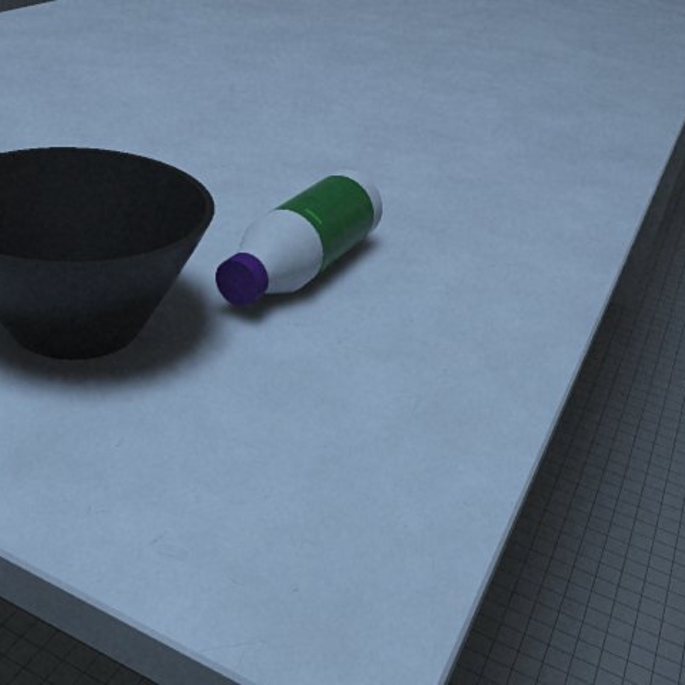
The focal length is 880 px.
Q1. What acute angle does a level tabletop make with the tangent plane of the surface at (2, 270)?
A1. Approximately 66 degrees.

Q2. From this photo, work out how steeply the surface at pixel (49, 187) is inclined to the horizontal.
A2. Approximately 64 degrees.

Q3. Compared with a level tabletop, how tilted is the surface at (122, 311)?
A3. Approximately 63 degrees.

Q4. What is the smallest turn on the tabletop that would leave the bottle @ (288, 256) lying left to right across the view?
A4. Approximately 63 degrees.

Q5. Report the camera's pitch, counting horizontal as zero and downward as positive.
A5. Approximately 32 degrees.

